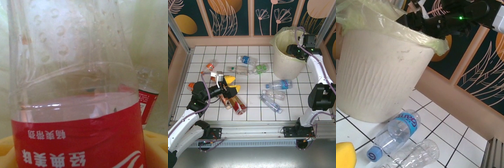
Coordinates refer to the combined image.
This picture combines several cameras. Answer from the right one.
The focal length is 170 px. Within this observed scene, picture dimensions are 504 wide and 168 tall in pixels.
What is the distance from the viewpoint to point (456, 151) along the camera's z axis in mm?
572

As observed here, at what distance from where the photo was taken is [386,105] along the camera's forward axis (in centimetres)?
50.3

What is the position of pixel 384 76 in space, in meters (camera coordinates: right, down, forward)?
(-0.088, -0.017, 0.447)

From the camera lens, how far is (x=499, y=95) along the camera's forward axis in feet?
2.372

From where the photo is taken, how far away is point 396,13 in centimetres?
54.1

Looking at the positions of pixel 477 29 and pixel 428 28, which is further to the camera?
pixel 477 29

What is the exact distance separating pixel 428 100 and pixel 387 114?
29.7 cm

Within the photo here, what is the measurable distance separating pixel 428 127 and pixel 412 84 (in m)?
0.191

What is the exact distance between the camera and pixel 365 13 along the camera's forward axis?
0.387 m

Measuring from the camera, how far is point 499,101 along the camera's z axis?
728 mm

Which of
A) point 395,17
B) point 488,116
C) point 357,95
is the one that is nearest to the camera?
point 357,95

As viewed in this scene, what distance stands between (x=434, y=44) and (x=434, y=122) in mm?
334

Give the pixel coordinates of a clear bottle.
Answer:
(409, 155)

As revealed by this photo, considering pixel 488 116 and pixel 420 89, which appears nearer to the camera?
pixel 488 116

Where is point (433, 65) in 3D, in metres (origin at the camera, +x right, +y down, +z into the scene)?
(0.065, -0.088, 0.848)

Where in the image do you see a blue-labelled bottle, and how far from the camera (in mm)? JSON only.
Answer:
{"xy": [397, 133], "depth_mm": 456}

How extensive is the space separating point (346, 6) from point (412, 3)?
168 millimetres

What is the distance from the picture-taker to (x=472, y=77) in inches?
30.15

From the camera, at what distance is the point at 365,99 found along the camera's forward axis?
1.574 ft
